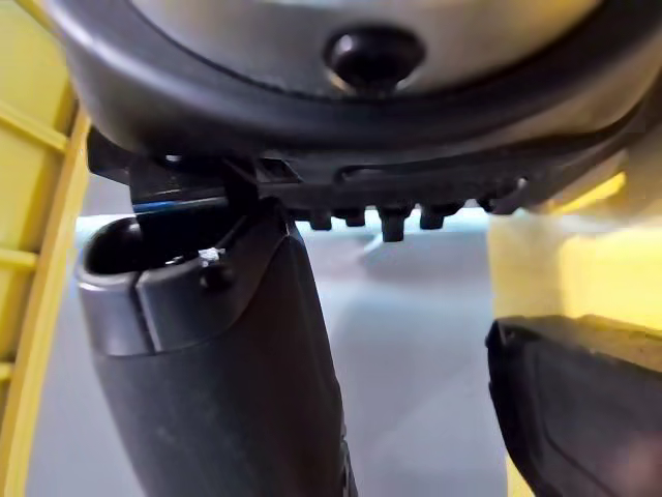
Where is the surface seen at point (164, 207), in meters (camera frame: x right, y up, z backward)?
(-0.036, 0.010, -0.066)

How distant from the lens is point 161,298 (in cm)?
4.8

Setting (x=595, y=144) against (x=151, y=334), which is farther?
(x=595, y=144)

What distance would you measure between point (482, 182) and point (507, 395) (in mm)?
115

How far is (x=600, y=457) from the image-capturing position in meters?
0.11

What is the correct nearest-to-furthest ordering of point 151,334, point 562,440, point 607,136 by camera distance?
point 151,334
point 607,136
point 562,440

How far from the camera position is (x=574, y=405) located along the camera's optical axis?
0.398ft

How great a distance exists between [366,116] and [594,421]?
13.8 cm

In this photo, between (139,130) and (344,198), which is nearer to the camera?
(139,130)

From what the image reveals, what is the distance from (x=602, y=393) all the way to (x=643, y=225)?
6.1cm

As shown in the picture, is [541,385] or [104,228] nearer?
[104,228]

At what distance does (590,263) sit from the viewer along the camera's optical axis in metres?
0.12

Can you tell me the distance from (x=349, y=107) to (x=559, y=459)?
15.6 cm

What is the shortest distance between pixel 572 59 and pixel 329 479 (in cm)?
10.5

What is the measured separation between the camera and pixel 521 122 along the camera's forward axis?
6.1cm

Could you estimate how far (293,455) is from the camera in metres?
0.07

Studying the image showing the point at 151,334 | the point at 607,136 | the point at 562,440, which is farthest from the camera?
the point at 562,440

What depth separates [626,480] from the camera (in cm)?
9.9

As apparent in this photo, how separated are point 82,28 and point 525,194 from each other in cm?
14.6

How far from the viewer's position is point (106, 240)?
6.3cm

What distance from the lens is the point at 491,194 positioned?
0.303 feet

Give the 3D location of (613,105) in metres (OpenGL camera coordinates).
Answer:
(0.056, 0.030, -0.062)

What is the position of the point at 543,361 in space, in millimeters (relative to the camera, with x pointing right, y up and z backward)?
(84, -44, -128)
